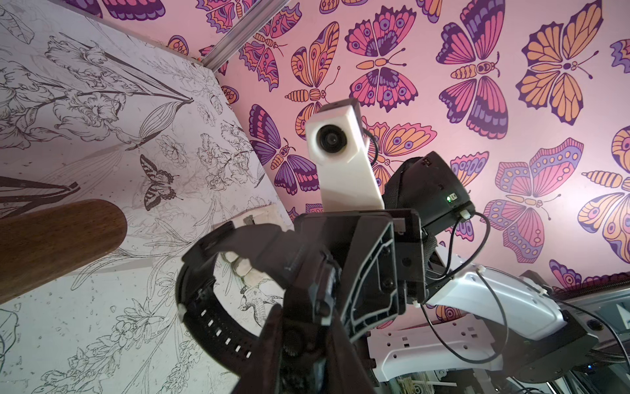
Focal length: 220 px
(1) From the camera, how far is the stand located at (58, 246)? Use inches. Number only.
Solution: 7
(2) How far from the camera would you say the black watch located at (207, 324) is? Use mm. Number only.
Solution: 118
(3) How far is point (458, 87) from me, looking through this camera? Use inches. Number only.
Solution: 21
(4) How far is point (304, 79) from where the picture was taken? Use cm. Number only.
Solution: 64
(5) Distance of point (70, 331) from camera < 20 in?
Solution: Yep
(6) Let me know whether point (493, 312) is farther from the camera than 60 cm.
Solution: Nope
